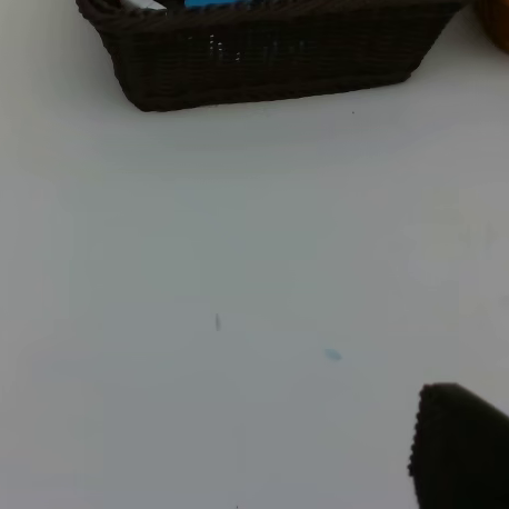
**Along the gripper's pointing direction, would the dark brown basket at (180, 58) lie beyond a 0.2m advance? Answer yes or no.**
yes

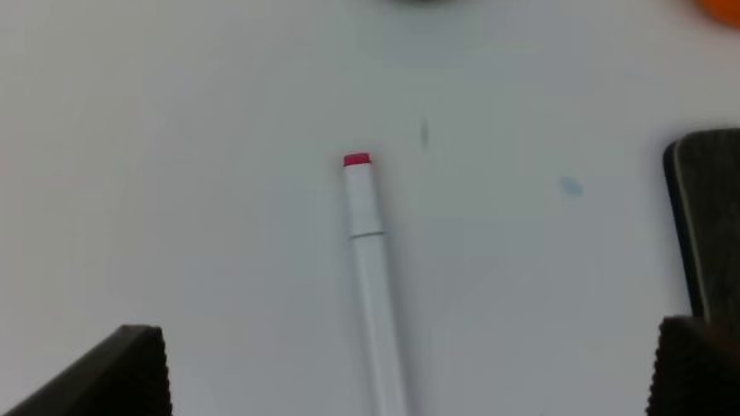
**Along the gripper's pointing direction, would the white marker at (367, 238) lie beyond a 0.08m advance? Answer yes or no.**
yes

